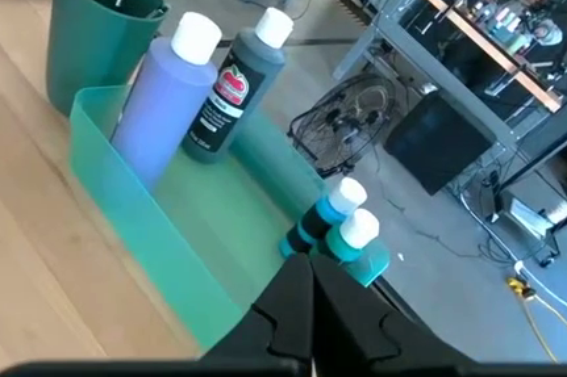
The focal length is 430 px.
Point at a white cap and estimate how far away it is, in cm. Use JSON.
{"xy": [196, 38], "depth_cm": 27.1}
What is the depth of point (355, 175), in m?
2.35
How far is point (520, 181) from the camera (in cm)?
326.4
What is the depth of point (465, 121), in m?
2.50
